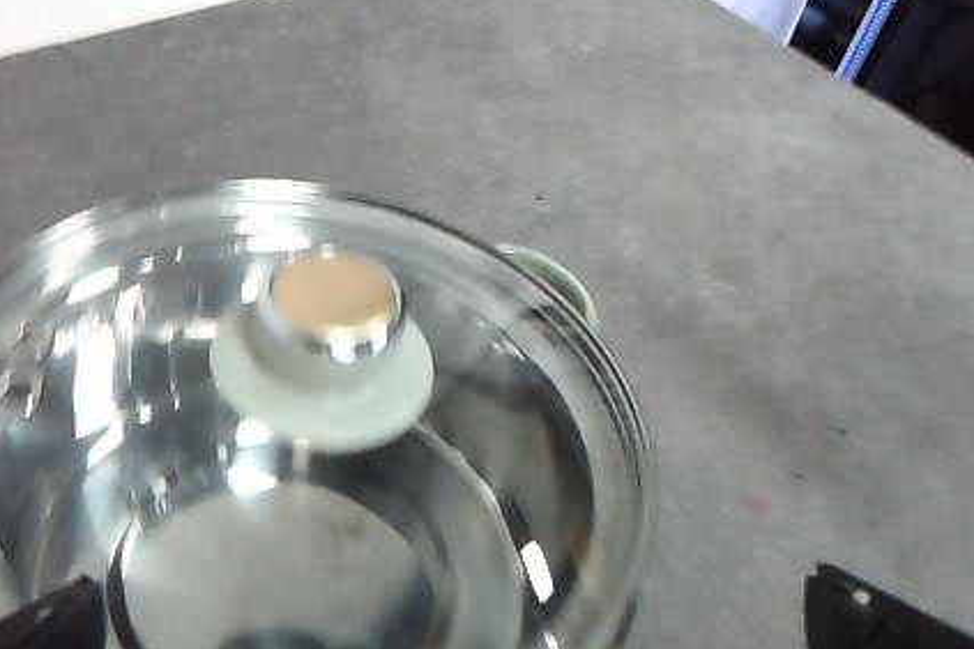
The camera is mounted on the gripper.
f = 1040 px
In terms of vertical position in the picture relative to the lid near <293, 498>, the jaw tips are further down.
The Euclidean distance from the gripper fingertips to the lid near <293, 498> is 333 mm.
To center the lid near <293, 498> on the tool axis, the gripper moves 72 mm to the left and 131 mm down.
